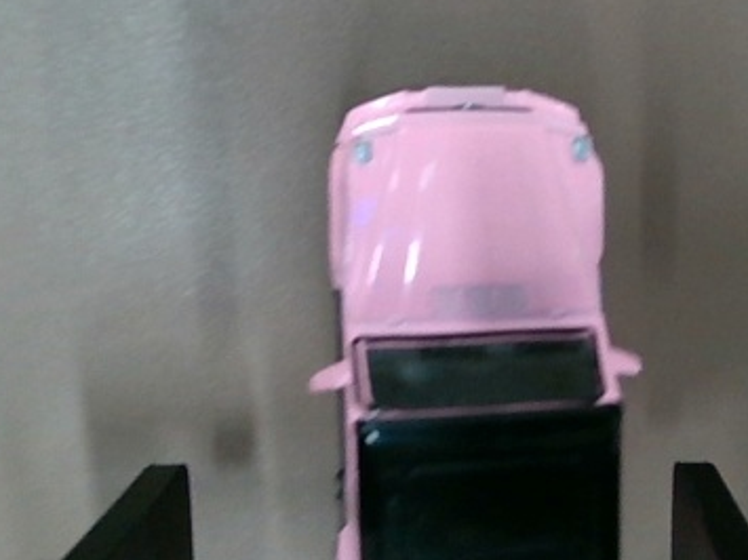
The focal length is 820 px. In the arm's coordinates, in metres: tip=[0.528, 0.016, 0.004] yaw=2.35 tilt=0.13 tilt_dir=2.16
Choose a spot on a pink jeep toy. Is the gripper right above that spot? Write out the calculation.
Pink jeep toy: at (475, 375)
Going straight down, the gripper lands at: (433, 477)
Error right in the picture ~ 0.006 m
Error up in the picture ~ 0.030 m
Picture right, in the arm's axes = (cos(yaw), sin(yaw)) = (cos(2.35), sin(2.35)) = (-0.703, 0.711)
Picture up, in the arm's axes = (-sin(yaw), cos(yaw)) = (-0.711, -0.703)
Move = error right * picture right + error up * picture up = 0.006 * (-0.703, 0.711) + 0.030 * (-0.711, -0.703) = (-0.026, -0.017) m
Goal = tip + move = (0.528, 0.016) + (-0.026, -0.017) = (0.502, -0.001) m
Distance to move = sqrt((-0.026)**2 + (-0.017)**2) = 0.031 m
Lined up (within 0.02 m)? 0.031 >= 0.02, so no
